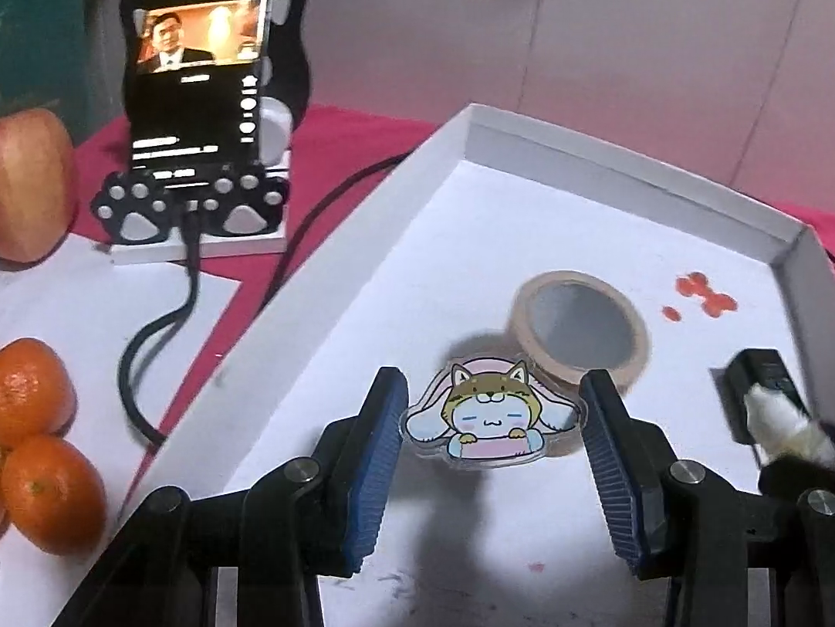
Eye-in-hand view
Suppose the image is cut down the middle and the two halves trade places. Would the phone located at column 204, row 58 then sit in the left-hand half?

No.

To guard the flat cartoon charm located at column 490, row 417 against a sideways collision with the phone located at column 204, row 58, on which side of the flat cartoon charm located at column 490, row 417 should a bumper go, left or right?

Left.

Gust hitting the white tray located at column 620, row 158 on its centre-facing side: would it move left or right in the photo?

Right.

Which would a lidar pulse from the camera bounce back from later: the flat cartoon charm located at column 490, row 417 or the phone located at column 204, row 58?

The phone.

A caption banner slides in from one edge of the photo. From which edge, bottom or top, must it come to cover the flat cartoon charm located at column 490, row 417 before the phone located at column 204, row 58?

Bottom.

Scanning upward from the bottom edge of the image, which of the flat cartoon charm located at column 490, row 417 or the phone located at column 204, row 58 do you hit last?

The phone.

